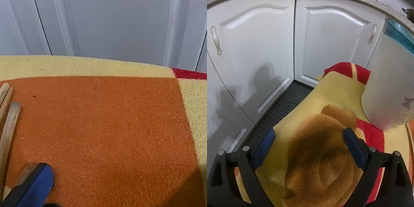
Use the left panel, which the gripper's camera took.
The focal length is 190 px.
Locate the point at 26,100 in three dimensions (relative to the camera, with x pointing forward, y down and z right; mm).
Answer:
(156, -3, -67)

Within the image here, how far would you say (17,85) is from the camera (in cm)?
17.0

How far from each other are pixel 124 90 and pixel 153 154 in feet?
0.186

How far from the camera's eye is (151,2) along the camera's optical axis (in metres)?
0.383

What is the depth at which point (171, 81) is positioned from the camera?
0.482 ft

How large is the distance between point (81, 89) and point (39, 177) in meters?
0.080

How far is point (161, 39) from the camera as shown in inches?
18.08

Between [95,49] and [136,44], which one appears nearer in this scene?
[136,44]

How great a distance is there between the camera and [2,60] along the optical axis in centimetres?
20.6

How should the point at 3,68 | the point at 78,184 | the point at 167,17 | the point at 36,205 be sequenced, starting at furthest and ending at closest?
the point at 167,17 > the point at 3,68 > the point at 78,184 > the point at 36,205

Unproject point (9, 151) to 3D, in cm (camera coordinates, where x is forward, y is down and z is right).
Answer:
(12.8, 3.5, -7.1)

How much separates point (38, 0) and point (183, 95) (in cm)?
45.8

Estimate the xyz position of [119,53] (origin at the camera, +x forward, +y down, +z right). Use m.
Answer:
(0.527, -0.143, 0.043)

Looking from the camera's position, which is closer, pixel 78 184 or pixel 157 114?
pixel 78 184

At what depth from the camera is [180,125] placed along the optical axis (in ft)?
0.401

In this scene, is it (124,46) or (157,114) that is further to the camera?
(124,46)

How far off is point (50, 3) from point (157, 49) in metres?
0.313

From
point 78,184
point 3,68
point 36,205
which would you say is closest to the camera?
point 36,205

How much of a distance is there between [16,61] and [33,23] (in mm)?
362

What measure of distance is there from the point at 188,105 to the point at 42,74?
132mm

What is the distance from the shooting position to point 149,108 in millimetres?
134

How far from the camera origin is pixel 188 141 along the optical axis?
0.374ft

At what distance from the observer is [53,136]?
13.1cm
